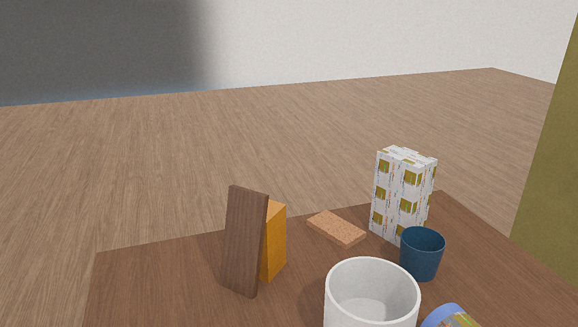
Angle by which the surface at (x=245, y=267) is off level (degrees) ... 75
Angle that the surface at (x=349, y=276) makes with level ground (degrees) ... 90
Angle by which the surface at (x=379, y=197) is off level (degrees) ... 90
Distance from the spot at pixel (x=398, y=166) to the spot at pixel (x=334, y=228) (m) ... 0.163
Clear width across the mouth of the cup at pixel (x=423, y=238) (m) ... 0.062
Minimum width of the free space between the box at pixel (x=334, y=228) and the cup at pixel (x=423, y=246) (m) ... 0.077
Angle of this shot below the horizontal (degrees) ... 26
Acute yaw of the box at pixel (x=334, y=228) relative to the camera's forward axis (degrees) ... 41
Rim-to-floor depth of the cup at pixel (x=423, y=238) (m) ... 0.058
